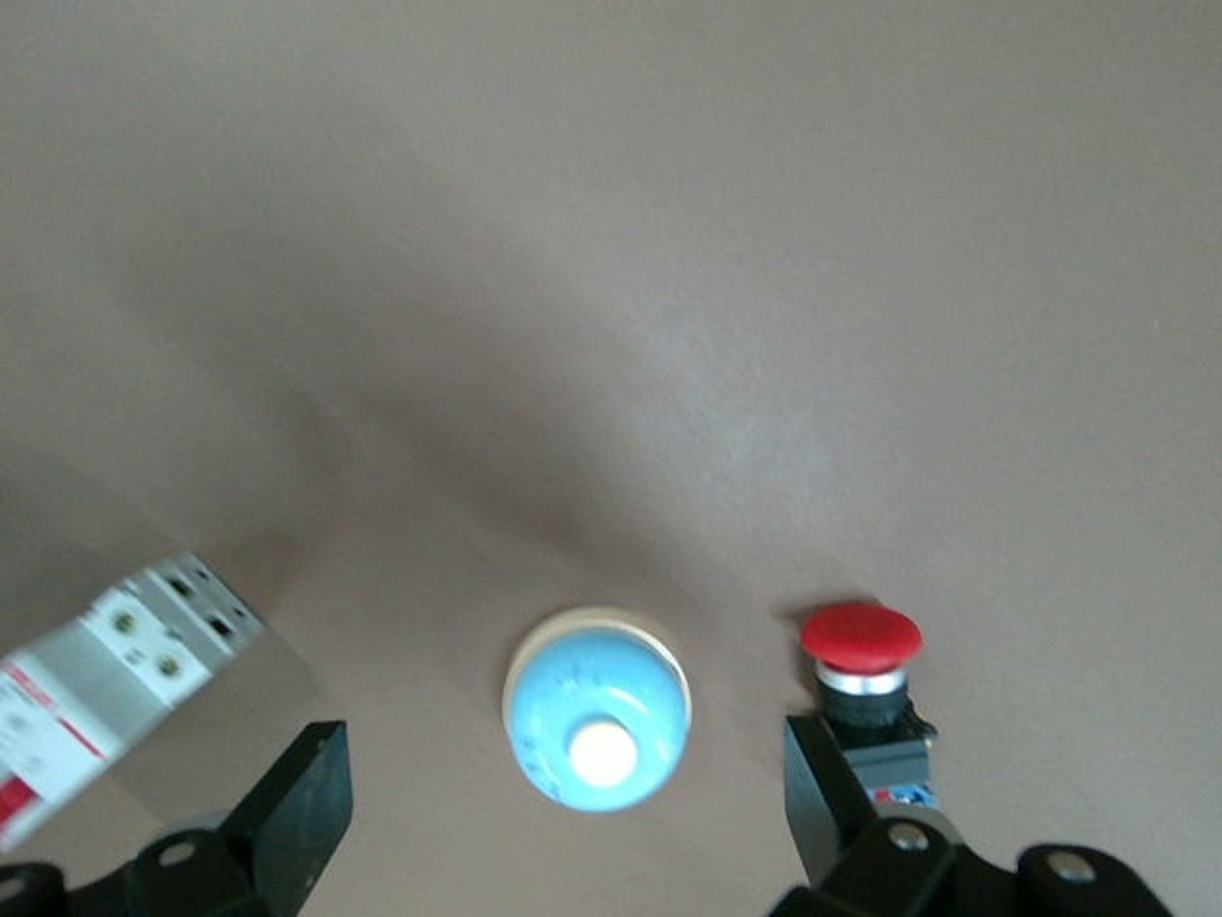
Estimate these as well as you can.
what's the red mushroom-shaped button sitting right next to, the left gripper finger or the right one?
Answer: the right gripper finger
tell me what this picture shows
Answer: a robot gripper's view of a plain surface with a white and grey electrical module, a round blue object with a white centre and a red push button on it.
is the object at <596, 711> thinner than 1 inch across
Answer: no
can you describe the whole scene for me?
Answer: a plain greyish-beige surface takes up most of the view, with soft shadows across it. along the lower part there's a white and grey electrical module on the left, a round blue object with a white knob in the middle, and a red push button on a dark base to the right. two black gripper fingers poke in from the bottom.
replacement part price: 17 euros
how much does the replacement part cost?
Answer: 17 euros
